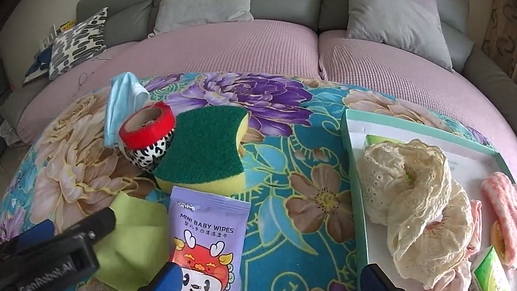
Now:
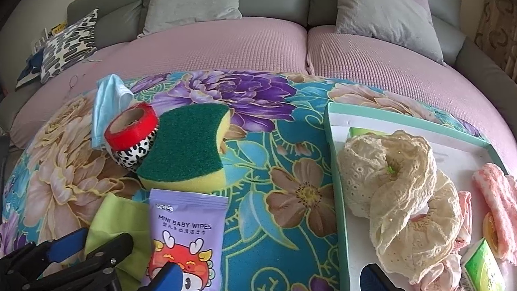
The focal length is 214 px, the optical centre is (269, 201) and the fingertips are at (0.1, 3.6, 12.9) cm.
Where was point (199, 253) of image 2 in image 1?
[220, 256]
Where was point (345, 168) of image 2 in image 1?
[365, 175]
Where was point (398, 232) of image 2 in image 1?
[415, 239]
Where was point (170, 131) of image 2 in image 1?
[188, 132]
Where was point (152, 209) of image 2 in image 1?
[173, 208]
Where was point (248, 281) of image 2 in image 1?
[268, 286]
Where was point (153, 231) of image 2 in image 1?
[174, 230]
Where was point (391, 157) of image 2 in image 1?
[408, 165]
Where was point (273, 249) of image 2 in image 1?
[293, 254]
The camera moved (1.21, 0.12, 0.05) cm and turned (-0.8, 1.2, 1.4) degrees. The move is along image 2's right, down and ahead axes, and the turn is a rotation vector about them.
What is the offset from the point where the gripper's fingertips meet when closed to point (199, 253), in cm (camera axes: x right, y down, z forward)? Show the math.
Same point in image 1: (220, 256)
Lens distortion: too large to triangulate
Estimated depth ≈ 13.4 cm
Right of the camera ≈ -4.7 cm
Down from the camera ≈ 3.5 cm
Offset = (right, down, depth) - fingertips = (-4.7, 3.5, 13.4) - (0.1, 3.6, 12.9) = (-4.8, -0.1, 0.5) cm
Between the fingers? maybe
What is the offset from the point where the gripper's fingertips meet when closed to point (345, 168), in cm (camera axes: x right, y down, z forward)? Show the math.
Same point in image 1: (365, 175)
Lens distortion: too large to triangulate
Estimated depth ≈ 14.4 cm
Right of the camera ≈ 5.4 cm
Down from the camera ≈ -2.4 cm
Offset = (right, down, depth) - fingertips = (5.4, -2.4, 14.4) - (0.1, 3.6, 12.9) = (5.3, -6.0, 1.5) cm
Between the fingers? no
